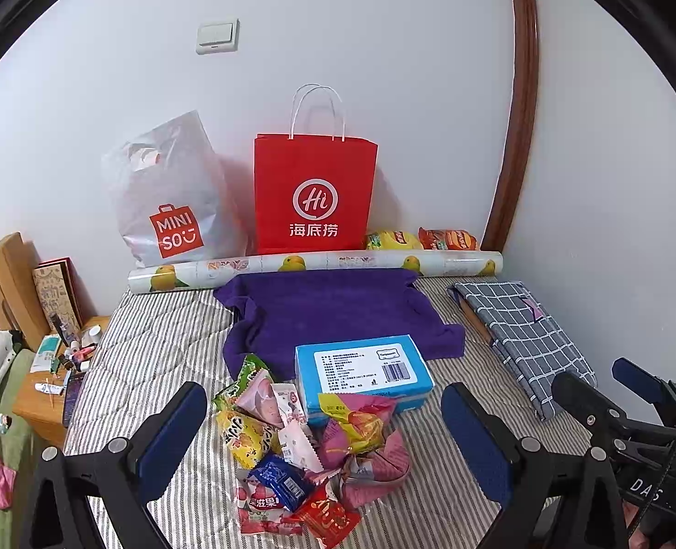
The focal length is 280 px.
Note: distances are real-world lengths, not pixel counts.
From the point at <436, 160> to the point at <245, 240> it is 521 mm.
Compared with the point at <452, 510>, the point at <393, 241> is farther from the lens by 450 mm.
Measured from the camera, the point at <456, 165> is 693 mm away.
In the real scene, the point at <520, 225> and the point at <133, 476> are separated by 937 mm, point to point.
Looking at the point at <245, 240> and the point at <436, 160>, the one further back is the point at <436, 160>.
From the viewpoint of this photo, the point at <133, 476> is 46 mm away.
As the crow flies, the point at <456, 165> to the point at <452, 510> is 764 mm.
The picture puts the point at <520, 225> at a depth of 725 mm.
